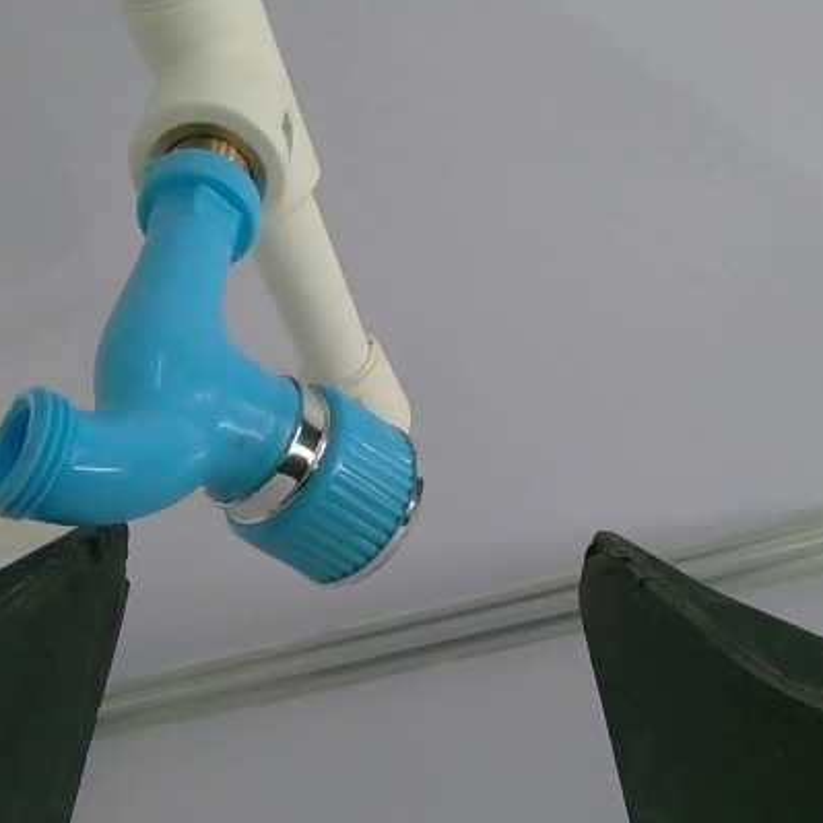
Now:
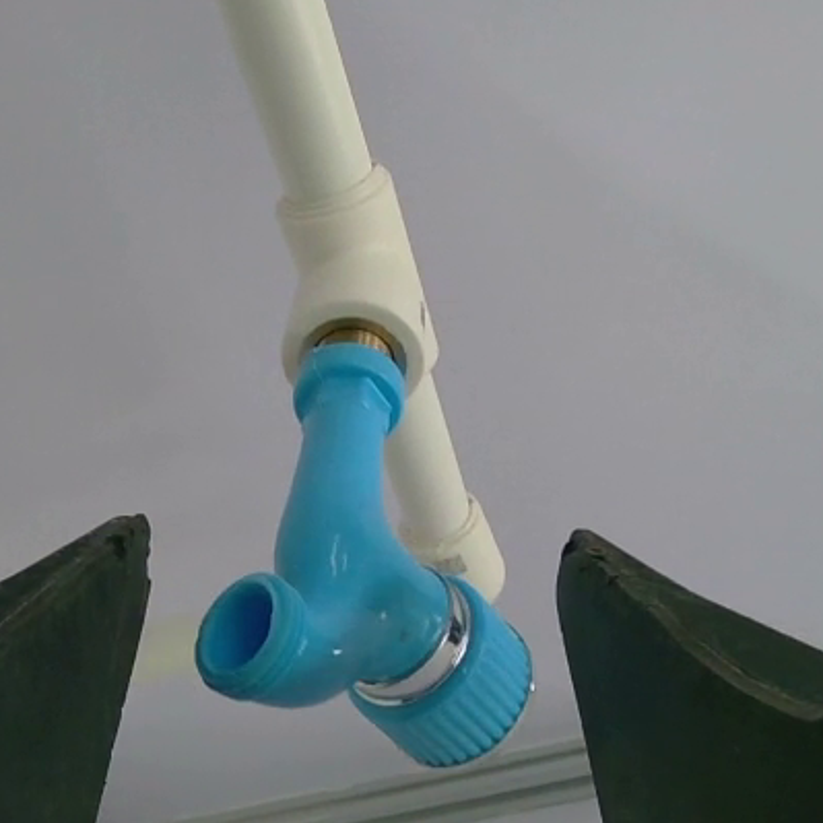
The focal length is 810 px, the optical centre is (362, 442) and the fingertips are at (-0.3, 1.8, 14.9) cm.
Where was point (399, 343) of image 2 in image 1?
[255, 153]
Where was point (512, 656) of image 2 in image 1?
[387, 459]
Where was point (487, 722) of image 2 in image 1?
[365, 528]
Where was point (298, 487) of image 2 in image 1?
[124, 302]
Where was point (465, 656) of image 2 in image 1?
[322, 459]
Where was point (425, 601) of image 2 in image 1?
[269, 406]
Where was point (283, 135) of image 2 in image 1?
out of view
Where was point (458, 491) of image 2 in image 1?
[356, 332]
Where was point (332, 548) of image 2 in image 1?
[158, 361]
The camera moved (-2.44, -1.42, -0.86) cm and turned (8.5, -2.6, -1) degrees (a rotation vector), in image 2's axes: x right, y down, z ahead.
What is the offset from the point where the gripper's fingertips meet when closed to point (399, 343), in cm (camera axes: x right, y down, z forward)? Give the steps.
Match in image 1: (255, 153)
Lens distortion: small
With the camera's turn undone = (255, 153) rotated by (-8.5, 2.6, 1) degrees = (300, 282)
Shift in x = 300 - 399 = -99 px
Pixels from centre = 300 - 362 = -62 px
Depth = (focal length * move right - pixels from centre * move ahead) / shift = (810 * (-2.44) - (-62) * (-0.86)) / (-99) = (-1976.4 - 53.32) / (-99) = -2029.72 / (-99) = 20.5 cm
Right of the camera = (x - centre x) * depth / focal length = (399 - 362) * 20.5 / 810 = 0.9 cm
Down from the camera = (y - centre y) * depth / focal length = (343 - 442) * 20.5 / 810 = -2.5 cm
From the fingertips = (right, down, depth) - fingertips = (0.9, -2.5, 20.5) - (-0.3, 1.8, 14.9) = (1.2, -4.3, 5.6) cm
Would the fingertips close on that exact spot? no
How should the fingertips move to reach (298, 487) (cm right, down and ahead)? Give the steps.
Match in image 1: (124, 302)
Lens distortion: small
With the camera's turn undone = (124, 302) rotated by (-8.5, 2.6, 1) degrees = (168, 421)
Shift in x = 168 - 298 = -130 px
Pixels from centre = 168 - 362 = -194 px
Depth = (focal length * move right - pixels from centre * move ahead) / shift = (810 * (-2.44) - (-194) * (-0.86)) / (-130) = (-1976.4 - 166.84) / (-130) = -2143.24 / (-130) = 16.5 cm
Right of the camera = (x - centre x) * depth / focal length = (298 - 362) * 16.5 / 810 = -1.3 cm
Down from the camera = (y - centre y) * depth / focal length = (487 - 442) * 16.5 / 810 = 0.9 cm
From the fingertips = (right, down, depth) - fingertips = (-1.3, 0.9, 16.5) - (-0.3, 1.8, 14.9) = (-1.0, -0.9, 1.6) cm
Would the fingertips close on that exact spot? no
